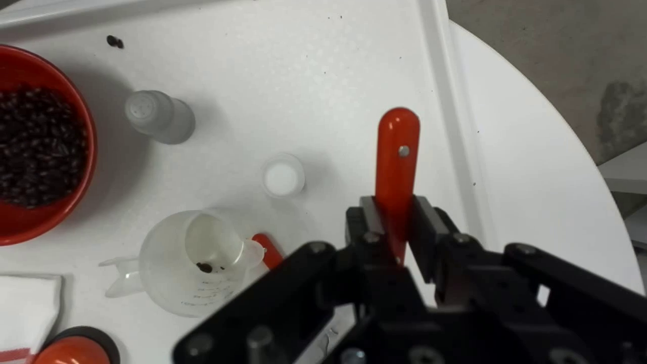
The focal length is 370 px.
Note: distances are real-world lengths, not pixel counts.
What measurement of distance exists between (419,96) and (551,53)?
1093 mm

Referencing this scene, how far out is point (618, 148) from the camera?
49.42 inches

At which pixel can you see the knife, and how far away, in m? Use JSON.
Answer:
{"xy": [398, 167], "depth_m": 0.160}

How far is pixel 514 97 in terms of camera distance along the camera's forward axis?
15.62 inches

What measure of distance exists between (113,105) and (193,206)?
0.122m

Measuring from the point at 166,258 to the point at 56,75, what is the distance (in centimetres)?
17.3

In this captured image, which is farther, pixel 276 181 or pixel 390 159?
pixel 276 181

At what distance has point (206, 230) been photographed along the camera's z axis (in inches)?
12.78

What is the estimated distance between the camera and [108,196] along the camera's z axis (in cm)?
35.9

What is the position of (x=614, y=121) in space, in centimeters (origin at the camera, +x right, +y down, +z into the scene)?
(98.0, -20.3, 124.4)

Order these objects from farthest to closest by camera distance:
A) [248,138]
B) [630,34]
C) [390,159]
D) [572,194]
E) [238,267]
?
[630,34] > [572,194] > [248,138] > [238,267] > [390,159]

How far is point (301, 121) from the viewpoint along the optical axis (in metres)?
0.373

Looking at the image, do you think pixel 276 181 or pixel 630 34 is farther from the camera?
pixel 630 34

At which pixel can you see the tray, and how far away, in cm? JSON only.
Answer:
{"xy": [314, 76], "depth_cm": 37.2}

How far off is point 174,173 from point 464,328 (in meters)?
0.330

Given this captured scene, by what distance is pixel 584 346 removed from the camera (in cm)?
7.6

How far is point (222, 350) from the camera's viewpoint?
0.080 metres

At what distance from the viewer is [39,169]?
0.332 metres

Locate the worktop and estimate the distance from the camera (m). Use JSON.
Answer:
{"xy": [530, 202], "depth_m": 0.403}

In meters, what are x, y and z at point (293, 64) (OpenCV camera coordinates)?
(-0.028, -0.117, 0.370)
